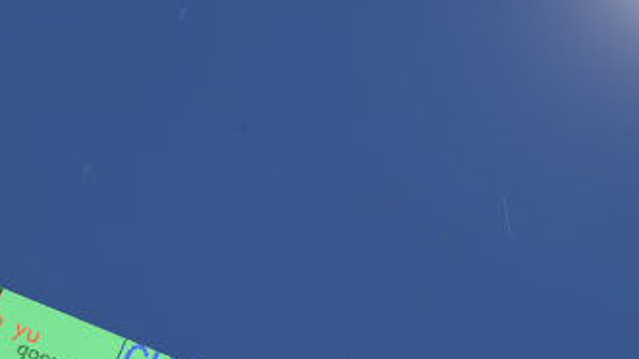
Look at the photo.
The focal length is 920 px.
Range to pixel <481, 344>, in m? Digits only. 0.226
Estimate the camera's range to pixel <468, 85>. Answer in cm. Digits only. 23.3
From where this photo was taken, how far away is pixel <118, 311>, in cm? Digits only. 22.2
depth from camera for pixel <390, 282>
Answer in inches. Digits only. 8.9
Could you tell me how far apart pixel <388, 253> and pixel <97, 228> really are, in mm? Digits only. 71
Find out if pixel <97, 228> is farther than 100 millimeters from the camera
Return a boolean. True
